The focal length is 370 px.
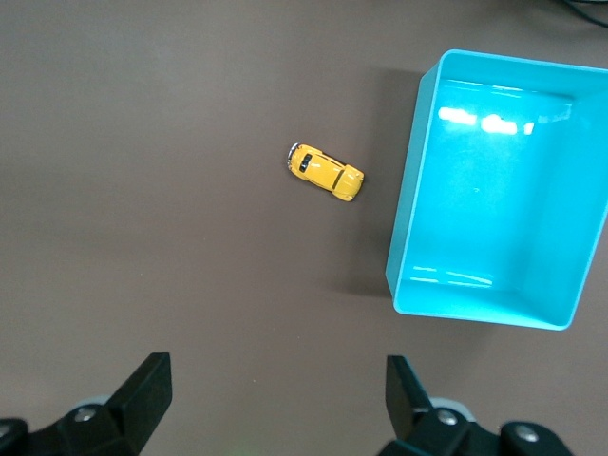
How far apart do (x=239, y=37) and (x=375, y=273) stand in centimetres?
38.9

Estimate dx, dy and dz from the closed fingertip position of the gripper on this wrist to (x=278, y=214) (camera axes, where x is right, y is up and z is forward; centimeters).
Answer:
(-3.0, 8.3, 38.6)

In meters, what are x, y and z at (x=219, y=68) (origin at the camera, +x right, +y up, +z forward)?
(-0.118, 0.220, 0.500)

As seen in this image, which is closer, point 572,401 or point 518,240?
point 518,240

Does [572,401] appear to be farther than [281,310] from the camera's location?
Yes

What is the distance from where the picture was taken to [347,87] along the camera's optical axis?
507mm

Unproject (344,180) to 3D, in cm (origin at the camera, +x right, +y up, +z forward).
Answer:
(5.3, 6.9, 51.1)

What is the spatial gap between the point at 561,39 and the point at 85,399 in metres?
0.920

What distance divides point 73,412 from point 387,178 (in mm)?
488

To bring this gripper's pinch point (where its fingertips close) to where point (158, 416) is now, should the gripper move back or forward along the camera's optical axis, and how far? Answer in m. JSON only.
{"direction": "back", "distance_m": 0.026}

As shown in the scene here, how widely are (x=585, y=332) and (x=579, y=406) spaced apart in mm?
142

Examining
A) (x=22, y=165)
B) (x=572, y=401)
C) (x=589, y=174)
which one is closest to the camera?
(x=589, y=174)

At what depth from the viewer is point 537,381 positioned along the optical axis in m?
0.620

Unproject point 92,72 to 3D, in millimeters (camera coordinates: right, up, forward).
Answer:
(-294, 216, 501)

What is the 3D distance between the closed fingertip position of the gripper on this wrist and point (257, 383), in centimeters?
50.2

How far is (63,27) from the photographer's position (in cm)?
48.7

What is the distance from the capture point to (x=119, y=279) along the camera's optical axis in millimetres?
573

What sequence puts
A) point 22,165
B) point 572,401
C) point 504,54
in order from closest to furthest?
1. point 504,54
2. point 22,165
3. point 572,401

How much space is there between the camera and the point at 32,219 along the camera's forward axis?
1.805ft

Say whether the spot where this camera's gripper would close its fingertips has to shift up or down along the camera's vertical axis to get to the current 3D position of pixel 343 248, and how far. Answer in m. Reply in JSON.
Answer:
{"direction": "up", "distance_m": 0.031}

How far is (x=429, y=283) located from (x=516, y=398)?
274mm

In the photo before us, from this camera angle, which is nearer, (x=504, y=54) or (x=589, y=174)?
(x=589, y=174)

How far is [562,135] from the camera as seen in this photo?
1.695ft

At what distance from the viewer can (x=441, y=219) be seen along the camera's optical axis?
55.1 cm

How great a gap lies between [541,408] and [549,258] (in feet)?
0.996

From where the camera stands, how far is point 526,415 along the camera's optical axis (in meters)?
0.635

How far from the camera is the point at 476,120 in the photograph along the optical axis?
517mm
